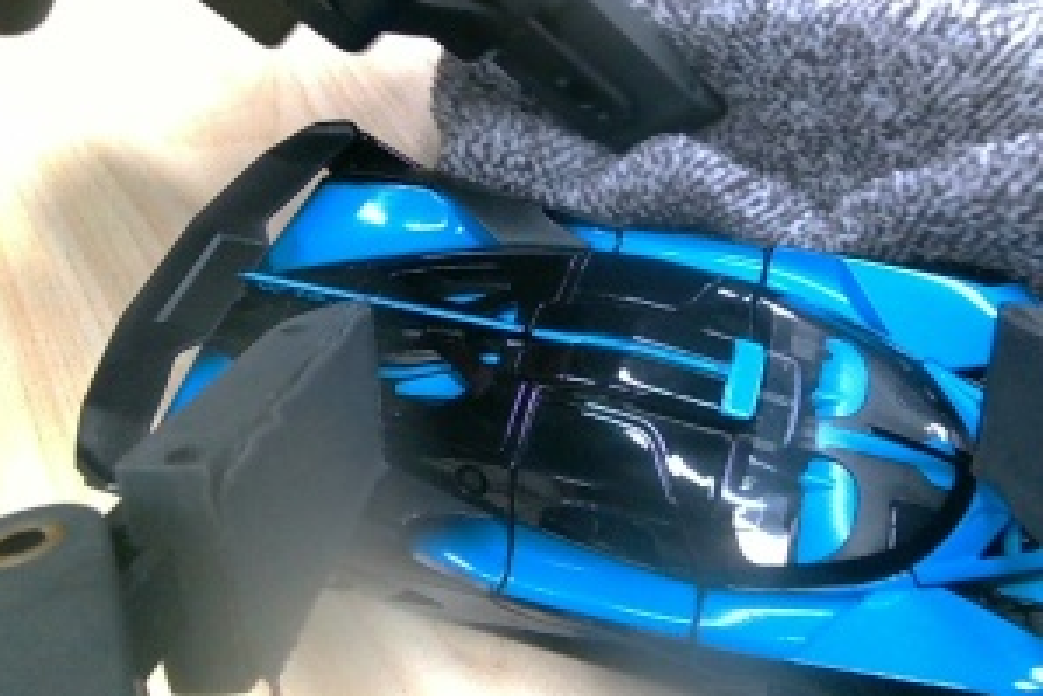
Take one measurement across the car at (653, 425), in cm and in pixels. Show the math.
Physical span ≈ 6.3 cm
Opposite edges: (601, 645), (699, 236)
Span in the image = sqrt((699 - 601)^2 + (645 - 236)^2) = 421 px
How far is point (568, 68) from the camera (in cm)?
12.7
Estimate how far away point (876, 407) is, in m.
0.105
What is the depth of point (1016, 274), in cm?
11.6
